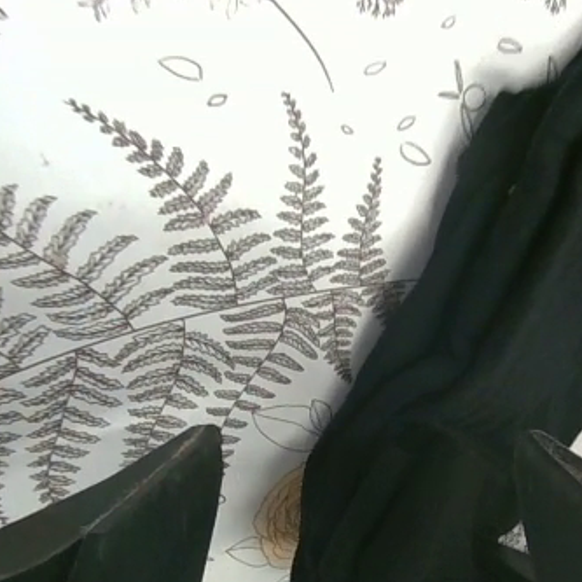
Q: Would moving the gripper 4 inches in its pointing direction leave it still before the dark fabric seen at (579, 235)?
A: No.
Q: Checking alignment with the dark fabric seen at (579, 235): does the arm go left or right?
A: Right.
